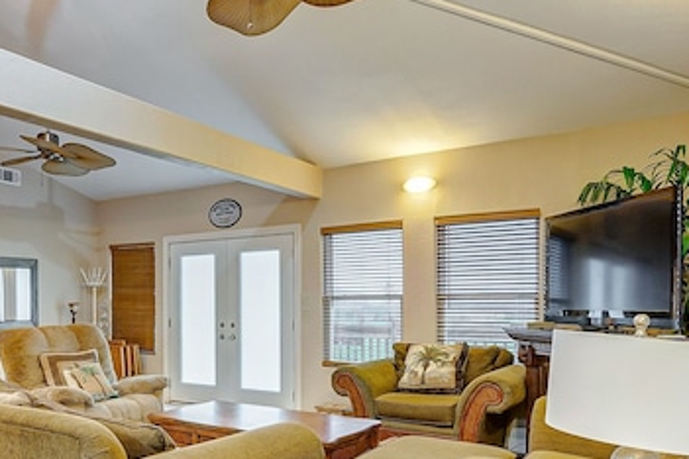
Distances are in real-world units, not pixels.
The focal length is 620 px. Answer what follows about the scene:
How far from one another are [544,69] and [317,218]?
2.63 metres

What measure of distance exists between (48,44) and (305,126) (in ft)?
7.34

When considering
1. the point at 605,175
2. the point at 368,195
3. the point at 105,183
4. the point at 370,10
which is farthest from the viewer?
the point at 105,183

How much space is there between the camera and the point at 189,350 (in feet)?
23.3

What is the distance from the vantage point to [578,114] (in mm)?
5075

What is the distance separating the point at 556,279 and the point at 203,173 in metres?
3.69

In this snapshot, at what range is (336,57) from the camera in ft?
15.0

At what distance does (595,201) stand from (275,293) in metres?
3.20

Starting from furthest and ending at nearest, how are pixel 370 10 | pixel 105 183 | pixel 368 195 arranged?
1. pixel 105 183
2. pixel 368 195
3. pixel 370 10

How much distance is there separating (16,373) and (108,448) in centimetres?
357

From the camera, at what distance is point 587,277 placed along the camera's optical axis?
422 centimetres

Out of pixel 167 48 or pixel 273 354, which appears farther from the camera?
pixel 273 354

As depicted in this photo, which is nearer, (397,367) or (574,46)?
(574,46)

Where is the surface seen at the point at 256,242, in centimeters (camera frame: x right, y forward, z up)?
(-98, 672, -14)

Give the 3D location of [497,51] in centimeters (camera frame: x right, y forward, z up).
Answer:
(95, 435, 114)

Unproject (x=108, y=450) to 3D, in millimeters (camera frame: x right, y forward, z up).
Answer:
(-722, 1799, -680)

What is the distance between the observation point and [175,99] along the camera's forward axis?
5.19 metres

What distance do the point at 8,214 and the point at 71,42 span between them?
2878 mm

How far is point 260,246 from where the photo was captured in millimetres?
6703

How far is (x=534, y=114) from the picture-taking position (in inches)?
201

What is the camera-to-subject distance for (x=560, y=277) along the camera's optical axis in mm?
4610

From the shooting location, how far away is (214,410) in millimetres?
4102

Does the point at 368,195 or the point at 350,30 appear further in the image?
the point at 368,195
